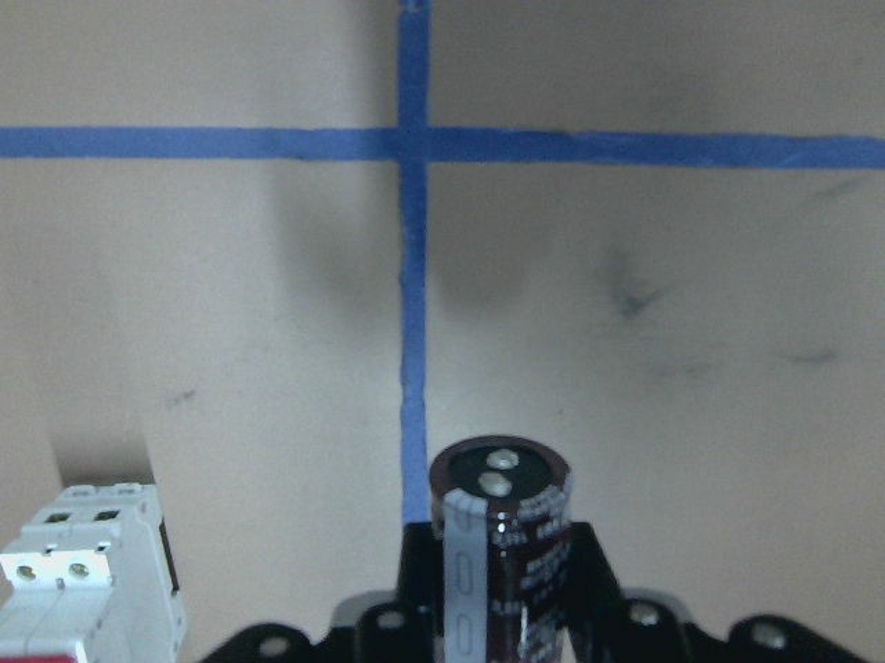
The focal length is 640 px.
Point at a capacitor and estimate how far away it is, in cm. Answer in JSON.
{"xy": [499, 486], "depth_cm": 13.8}
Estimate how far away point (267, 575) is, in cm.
26.7
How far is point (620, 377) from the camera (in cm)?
24.2
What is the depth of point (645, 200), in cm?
21.9
